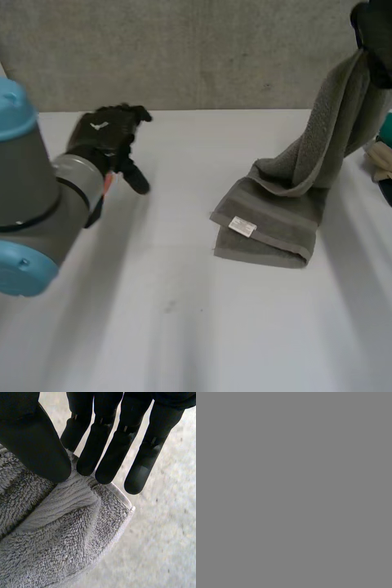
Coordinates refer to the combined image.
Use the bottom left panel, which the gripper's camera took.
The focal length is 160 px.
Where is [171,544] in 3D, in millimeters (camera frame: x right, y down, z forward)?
(258, 193, 592)

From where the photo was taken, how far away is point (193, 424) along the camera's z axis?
0.66 metres

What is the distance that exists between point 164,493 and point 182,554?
0.722ft

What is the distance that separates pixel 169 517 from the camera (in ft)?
1.99

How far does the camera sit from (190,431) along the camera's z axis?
0.66 m

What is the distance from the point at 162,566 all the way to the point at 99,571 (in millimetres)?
220

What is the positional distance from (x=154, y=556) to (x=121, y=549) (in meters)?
0.12

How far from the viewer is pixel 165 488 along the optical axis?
24.44 inches

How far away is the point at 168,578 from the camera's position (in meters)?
0.57

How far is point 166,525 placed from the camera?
60.2cm

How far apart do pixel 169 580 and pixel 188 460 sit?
439 millimetres

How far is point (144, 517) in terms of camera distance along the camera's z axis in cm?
60.4

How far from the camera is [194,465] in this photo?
635mm

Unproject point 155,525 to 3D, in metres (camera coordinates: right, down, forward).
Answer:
(0.205, 0.128, 0.601)
